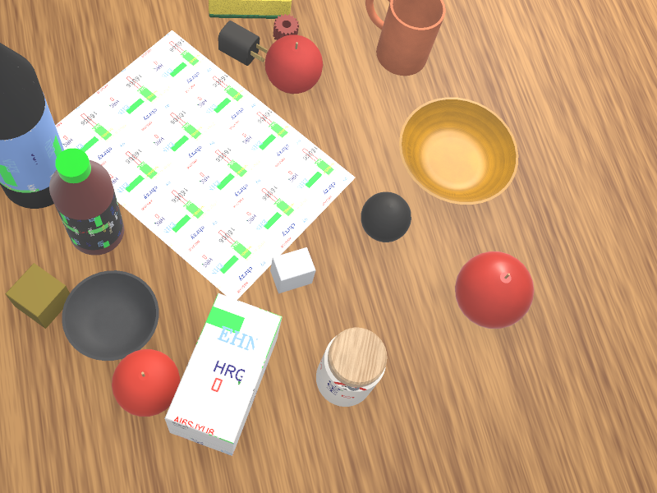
So is the point at (136,338) further from the camera than 120 cm, would you say?
Answer: no
Is the plug at pixel (240,43) more than 41 cm from where the picture was taken?
Answer: yes
Please tell me the depth of the block at pixel (39,295) as seen from the camera.
Answer: ~79.8 cm
At what distance from the camera does the jar at pixel (351,366) appear?
Answer: ~74.9 cm
How far apart, point to point, are the plug at pixel (240,43) and the jar at pixel (351,366)?
Answer: ~42.7 cm
Guess how far the point at (434,178) is from the lens.
Answer: ~94.8 cm
